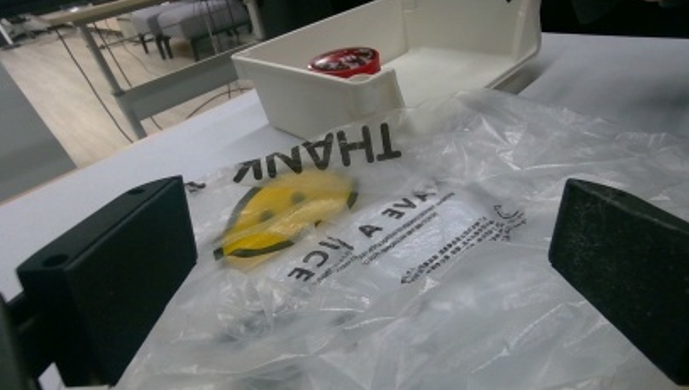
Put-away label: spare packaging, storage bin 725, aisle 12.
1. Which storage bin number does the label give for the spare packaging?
Bin 725
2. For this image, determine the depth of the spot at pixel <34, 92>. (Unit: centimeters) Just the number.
266.0
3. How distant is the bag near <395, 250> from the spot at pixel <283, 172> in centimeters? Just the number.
9.3
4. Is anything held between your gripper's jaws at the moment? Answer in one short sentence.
No, your jaws are open and nothing is gripped between them.
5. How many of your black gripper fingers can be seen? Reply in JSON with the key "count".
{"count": 2}
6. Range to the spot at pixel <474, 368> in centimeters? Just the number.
16.1
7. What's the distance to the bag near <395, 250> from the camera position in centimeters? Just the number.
23.0
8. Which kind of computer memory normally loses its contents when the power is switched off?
RAM (volatile memory)
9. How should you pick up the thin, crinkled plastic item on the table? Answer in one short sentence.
Pinch a raised fold firmly and lift slowly so the thin plastic doesn't slip, tear or snag.
